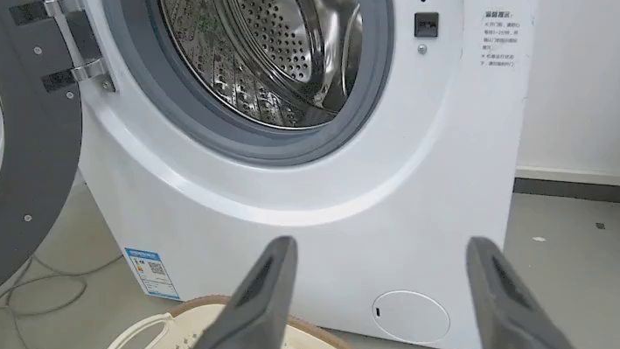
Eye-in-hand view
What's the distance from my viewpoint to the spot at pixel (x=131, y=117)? 62.7 cm
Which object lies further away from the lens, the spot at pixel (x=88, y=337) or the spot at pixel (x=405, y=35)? the spot at pixel (x=88, y=337)
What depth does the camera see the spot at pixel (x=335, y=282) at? 61.5 cm
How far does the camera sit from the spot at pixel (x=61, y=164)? 56.6 cm
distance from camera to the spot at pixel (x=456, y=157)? 44.2 cm
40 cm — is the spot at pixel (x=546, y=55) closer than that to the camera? no
